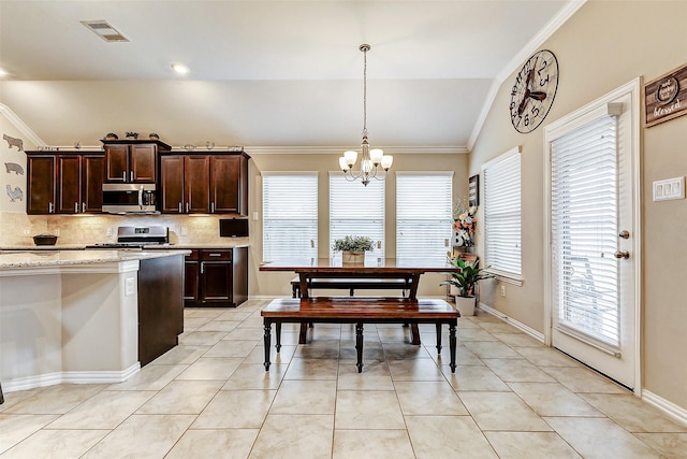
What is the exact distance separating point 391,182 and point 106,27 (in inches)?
161

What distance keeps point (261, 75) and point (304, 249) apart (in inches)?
108

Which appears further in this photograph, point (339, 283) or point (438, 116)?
point (438, 116)

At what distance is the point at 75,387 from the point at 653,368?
4018 mm

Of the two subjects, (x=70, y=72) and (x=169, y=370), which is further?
(x=70, y=72)

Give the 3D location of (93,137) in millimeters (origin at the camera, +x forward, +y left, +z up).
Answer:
(5352, 4083, 1510)

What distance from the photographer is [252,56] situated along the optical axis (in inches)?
145

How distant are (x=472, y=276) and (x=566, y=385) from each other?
6.97 feet

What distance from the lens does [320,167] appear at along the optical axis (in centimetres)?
558

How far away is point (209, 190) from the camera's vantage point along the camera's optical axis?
514cm

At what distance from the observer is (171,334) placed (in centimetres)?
320

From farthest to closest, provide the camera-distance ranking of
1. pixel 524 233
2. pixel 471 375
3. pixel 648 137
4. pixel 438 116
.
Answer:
1. pixel 438 116
2. pixel 524 233
3. pixel 471 375
4. pixel 648 137

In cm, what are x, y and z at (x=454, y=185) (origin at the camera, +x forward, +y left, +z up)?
(556, -189, 75)

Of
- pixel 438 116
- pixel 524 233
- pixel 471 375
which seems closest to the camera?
pixel 471 375

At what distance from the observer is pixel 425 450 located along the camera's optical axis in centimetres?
169

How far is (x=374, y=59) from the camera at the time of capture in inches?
147

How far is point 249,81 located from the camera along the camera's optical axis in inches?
175

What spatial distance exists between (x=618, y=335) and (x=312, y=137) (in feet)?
14.8

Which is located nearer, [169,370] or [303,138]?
[169,370]

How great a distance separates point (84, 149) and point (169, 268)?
3785 mm

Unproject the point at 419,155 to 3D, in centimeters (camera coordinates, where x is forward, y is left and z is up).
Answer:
(558, -129, 126)

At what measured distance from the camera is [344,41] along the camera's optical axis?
3.38 m

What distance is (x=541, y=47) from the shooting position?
331 centimetres
